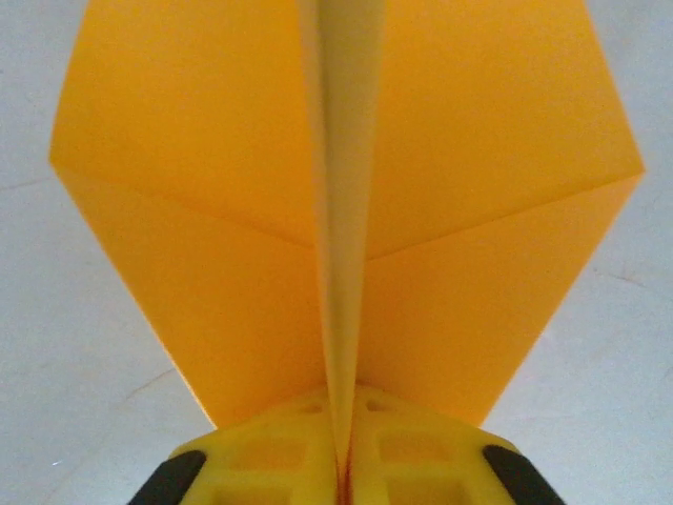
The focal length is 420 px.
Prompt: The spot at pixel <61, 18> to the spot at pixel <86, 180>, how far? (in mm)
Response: roughly 29 mm

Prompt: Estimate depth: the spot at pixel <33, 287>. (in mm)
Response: The spot at pixel <33, 287> sits about 85 mm away.

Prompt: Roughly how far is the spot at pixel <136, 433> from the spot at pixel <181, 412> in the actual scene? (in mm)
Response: They're about 12 mm apart.

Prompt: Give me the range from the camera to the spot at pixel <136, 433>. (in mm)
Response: It's about 96 mm away.

